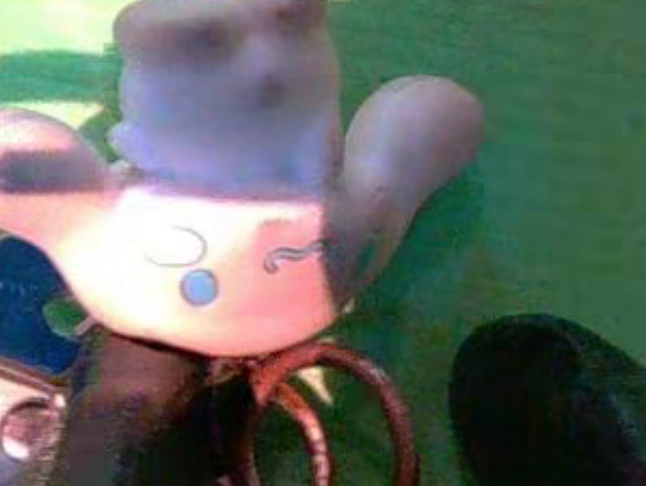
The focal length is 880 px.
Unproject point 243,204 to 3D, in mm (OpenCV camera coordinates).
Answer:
(-8, -4, 83)

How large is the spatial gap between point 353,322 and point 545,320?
0.84 inches

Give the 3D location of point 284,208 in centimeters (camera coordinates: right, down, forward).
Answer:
(-0.4, -0.3, 8.4)

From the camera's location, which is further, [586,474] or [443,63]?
[443,63]

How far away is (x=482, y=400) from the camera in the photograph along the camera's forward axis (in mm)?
95

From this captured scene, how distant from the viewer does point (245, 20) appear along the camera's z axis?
0.268ft

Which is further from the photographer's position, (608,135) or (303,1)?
(608,135)

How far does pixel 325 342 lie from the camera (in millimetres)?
94

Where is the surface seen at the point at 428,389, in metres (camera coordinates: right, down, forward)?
(0.012, 0.017, 0.101)

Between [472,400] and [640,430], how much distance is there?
26 millimetres

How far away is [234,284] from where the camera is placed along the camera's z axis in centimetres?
8.2

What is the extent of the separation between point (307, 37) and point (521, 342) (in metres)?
0.04

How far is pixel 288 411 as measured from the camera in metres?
0.10

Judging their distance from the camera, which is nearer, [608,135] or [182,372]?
[182,372]

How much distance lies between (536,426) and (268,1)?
0.05 meters

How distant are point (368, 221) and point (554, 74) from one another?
0.113ft

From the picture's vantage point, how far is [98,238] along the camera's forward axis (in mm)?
81

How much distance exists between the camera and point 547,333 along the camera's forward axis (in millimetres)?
92

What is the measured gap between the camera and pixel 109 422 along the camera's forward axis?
0.07 m

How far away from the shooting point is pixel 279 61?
0.272 ft

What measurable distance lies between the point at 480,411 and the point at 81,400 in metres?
0.04
